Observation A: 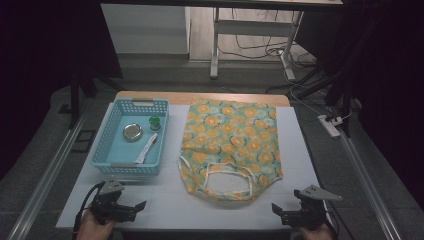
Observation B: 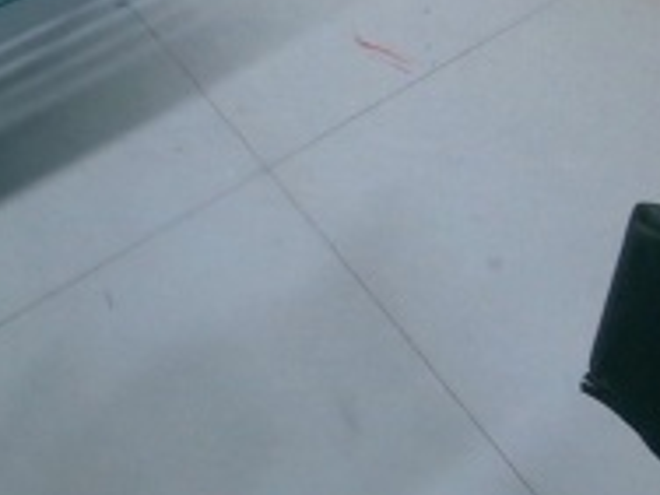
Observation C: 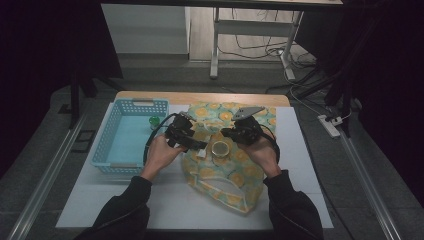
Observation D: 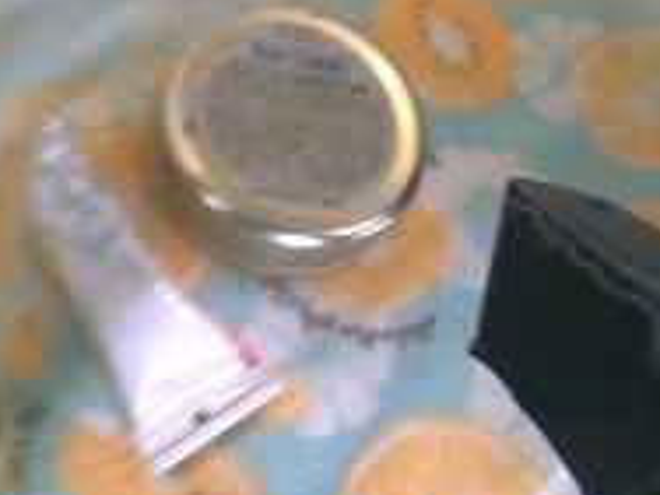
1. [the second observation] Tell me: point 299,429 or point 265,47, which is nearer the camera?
point 299,429
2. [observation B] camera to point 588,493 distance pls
0.143 m
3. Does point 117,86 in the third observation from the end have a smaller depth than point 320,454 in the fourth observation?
yes
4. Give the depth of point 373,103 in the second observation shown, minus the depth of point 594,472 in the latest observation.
0.074 m
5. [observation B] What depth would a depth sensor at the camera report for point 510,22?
0.191 m
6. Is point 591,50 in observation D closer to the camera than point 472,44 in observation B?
no
